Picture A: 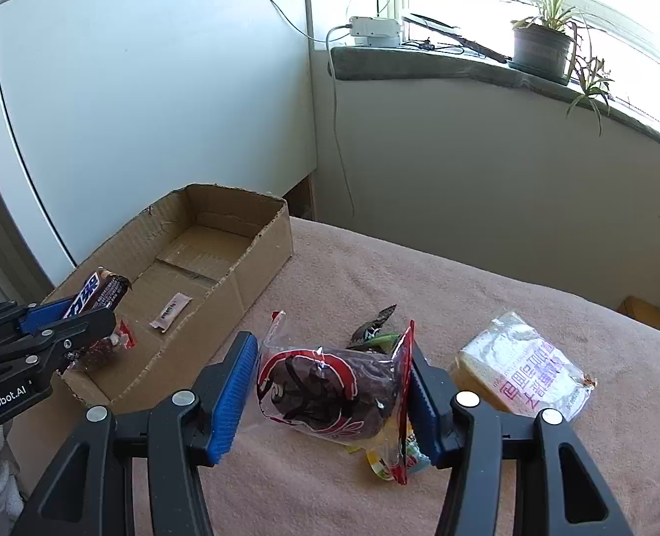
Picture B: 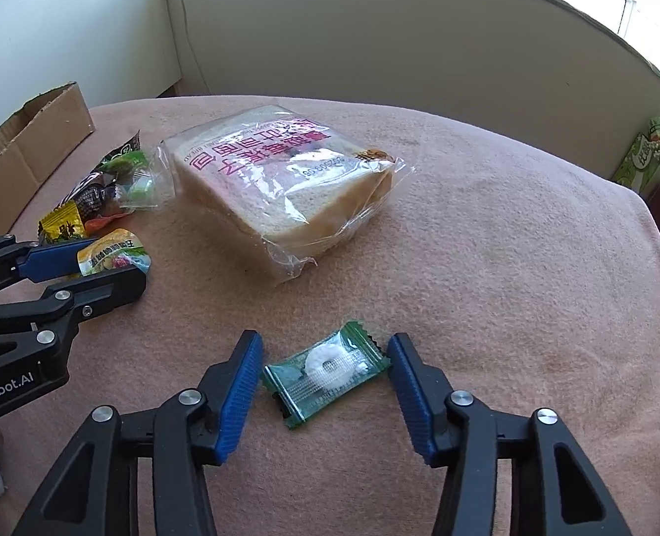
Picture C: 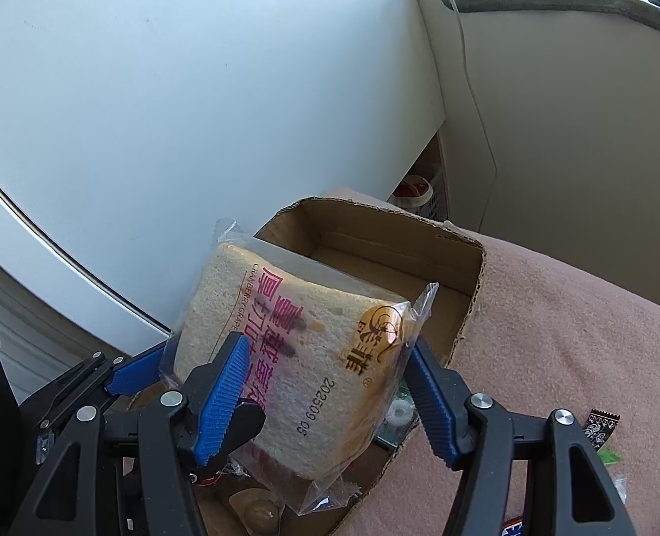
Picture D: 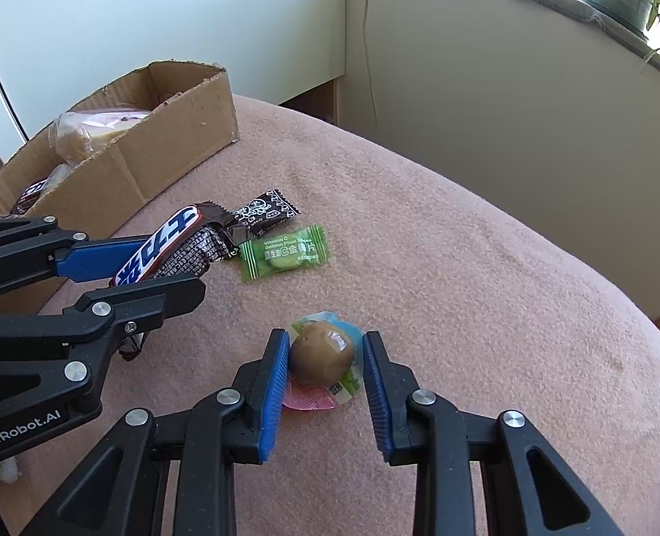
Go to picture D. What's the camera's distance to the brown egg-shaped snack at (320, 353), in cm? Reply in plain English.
That's 10.7 centimeters.
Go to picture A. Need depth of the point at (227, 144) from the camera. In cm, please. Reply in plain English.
Maybe 47.8 centimeters.
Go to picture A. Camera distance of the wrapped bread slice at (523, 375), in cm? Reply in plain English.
Approximately 17.3 centimeters.
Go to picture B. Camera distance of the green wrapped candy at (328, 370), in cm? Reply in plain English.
11.2 centimeters or so.
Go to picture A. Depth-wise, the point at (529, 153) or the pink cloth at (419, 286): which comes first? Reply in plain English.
I'd say the pink cloth at (419, 286).
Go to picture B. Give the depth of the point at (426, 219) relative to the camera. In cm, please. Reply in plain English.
Its depth is about 16.3 centimeters.
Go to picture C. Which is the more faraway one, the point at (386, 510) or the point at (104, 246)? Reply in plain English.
The point at (104, 246), it's more distant.
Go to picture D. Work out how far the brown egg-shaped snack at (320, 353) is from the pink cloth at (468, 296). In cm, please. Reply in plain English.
approx 8.8 centimeters
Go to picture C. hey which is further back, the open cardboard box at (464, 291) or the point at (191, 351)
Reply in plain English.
That's the open cardboard box at (464, 291).
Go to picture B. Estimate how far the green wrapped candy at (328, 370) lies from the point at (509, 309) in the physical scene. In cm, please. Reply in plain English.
About 9.4 centimeters, straight-line.
